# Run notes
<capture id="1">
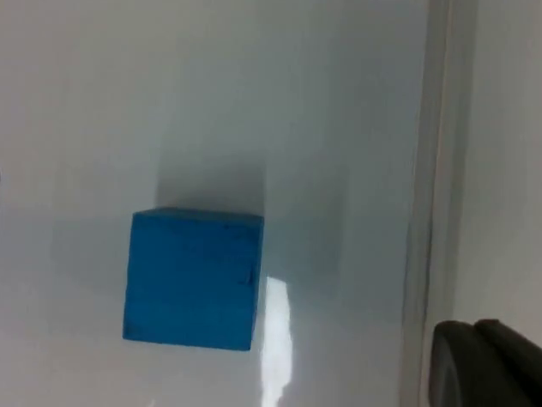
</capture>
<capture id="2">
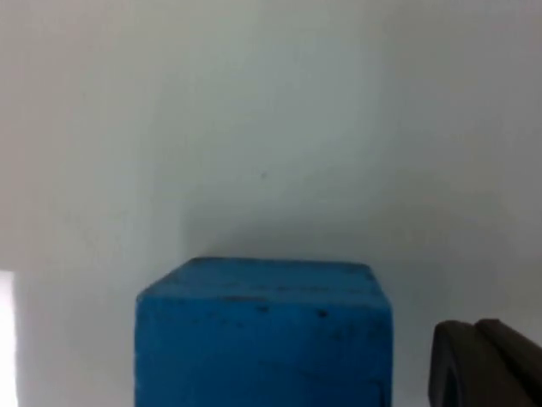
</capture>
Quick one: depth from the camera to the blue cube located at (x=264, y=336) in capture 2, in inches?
Close to 3.9 inches.

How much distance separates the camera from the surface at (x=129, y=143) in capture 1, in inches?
Close to 9.9 inches.

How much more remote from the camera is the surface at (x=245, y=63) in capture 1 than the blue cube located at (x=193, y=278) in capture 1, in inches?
It's 2.0 inches farther away.

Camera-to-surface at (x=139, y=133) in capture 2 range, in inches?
The surface at (x=139, y=133) in capture 2 sits about 6.0 inches away.

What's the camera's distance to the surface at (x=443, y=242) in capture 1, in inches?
The surface at (x=443, y=242) in capture 1 sits about 9.6 inches away.

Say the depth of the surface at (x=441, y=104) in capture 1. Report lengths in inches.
Roughly 9.6 inches from the viewpoint.

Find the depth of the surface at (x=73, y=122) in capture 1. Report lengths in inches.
About 10.0 inches from the camera.

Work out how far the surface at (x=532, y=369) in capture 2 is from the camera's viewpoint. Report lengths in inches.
That's 3.7 inches.

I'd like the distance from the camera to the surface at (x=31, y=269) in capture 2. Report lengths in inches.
That's 6.2 inches.

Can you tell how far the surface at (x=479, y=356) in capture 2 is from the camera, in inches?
Roughly 3.8 inches.

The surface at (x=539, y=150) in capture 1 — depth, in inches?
I'd say 9.6 inches.

